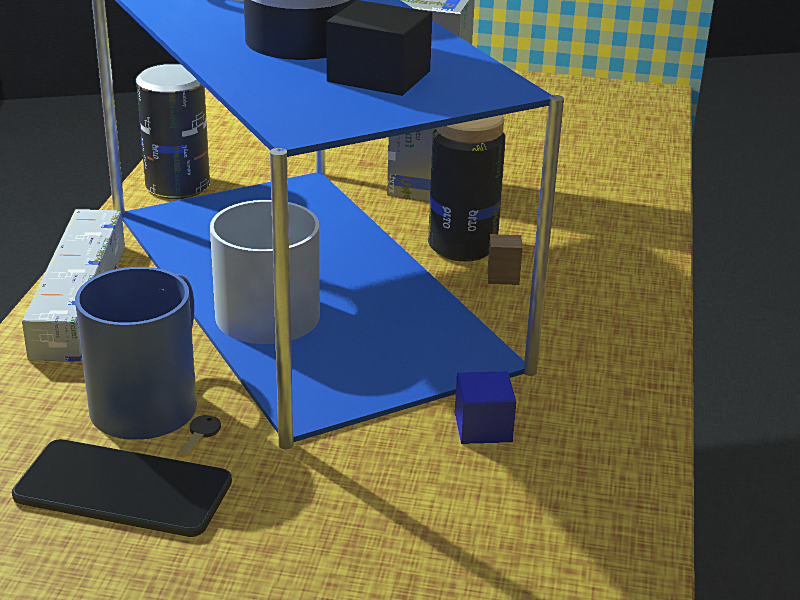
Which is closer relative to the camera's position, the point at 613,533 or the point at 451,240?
the point at 613,533

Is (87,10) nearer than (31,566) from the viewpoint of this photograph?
No

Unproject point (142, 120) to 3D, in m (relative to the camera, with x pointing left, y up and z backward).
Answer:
(0.254, 0.177, -1.262)

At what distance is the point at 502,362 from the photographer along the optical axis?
1.051 m

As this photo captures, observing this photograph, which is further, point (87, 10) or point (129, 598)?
point (87, 10)

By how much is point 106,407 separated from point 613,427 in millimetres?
385

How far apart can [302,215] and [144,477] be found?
0.930ft

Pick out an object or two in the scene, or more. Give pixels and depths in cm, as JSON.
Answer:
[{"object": "mug", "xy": [138, 355], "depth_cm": 92.1}, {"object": "key", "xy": [200, 431], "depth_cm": 96.4}]

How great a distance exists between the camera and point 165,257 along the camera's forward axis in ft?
3.887

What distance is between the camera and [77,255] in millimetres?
1116

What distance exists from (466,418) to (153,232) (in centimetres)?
42.4

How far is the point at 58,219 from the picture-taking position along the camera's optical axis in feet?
9.493

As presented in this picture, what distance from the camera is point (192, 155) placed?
127.5 cm

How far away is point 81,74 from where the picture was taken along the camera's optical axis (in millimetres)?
3480

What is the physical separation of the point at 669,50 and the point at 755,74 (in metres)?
2.341

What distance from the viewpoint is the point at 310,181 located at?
1328 millimetres

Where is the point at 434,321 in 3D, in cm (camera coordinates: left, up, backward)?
(-3.0, -1.9, -110.2)

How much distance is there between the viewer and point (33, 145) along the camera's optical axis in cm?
322.6
